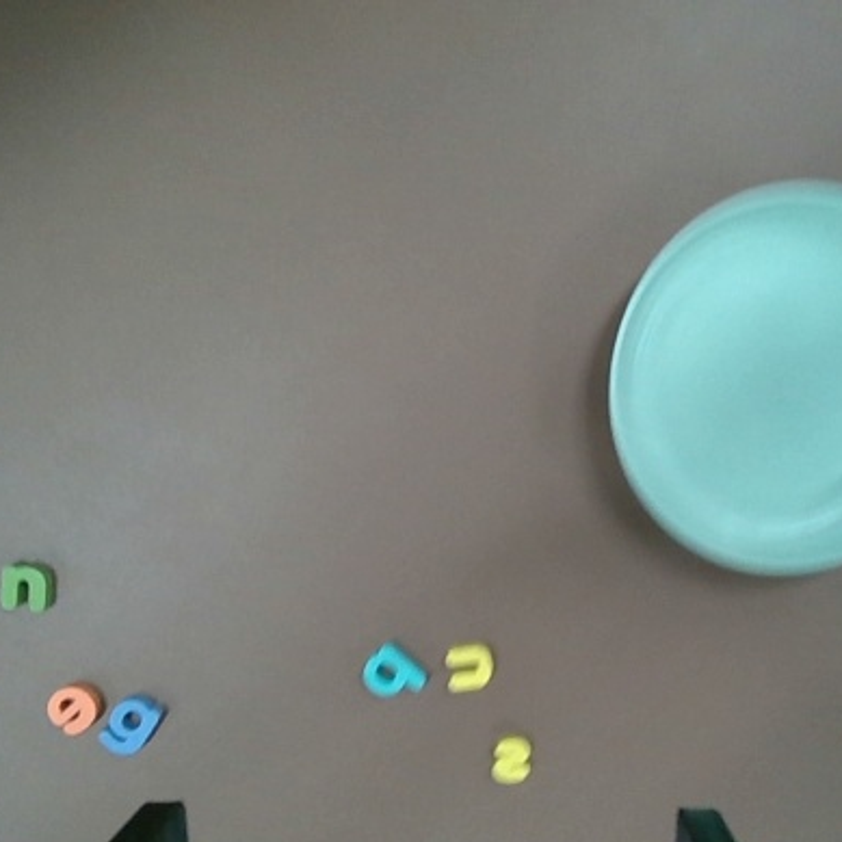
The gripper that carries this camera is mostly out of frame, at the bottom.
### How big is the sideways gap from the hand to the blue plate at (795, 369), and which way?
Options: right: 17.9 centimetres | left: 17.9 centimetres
right: 17.9 centimetres

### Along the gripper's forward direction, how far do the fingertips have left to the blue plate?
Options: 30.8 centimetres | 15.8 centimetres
30.8 centimetres

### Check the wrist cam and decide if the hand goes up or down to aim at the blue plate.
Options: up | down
up

